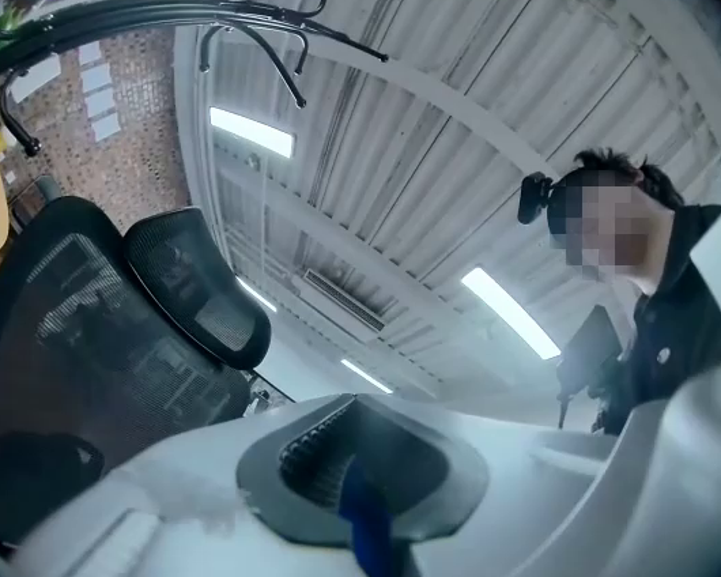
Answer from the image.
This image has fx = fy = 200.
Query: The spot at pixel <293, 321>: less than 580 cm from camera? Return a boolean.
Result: True
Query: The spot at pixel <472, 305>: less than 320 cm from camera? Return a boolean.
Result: True
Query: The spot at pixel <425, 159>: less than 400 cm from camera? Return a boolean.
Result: True
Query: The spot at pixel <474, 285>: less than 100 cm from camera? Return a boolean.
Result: False
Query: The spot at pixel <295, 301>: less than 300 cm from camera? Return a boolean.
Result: False
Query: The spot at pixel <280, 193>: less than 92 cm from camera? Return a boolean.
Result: False
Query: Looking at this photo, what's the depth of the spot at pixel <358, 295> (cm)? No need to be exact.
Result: 308
